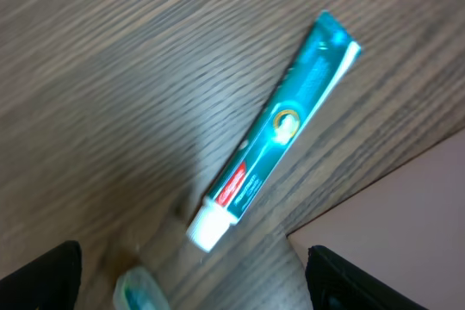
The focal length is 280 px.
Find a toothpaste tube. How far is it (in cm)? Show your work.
Pixel: (330, 51)
Opposite edges: (202, 249), (343, 28)
Size in the image = √((343 - 202)² + (249 - 28)²) = 262 px
Real size ≈ 14.6 cm
Depth = focal length × real size / size in the image = 280 × 14.6 / 262 = 15.6 cm
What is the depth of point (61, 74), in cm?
15.7
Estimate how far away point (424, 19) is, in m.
0.170
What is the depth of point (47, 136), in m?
0.156
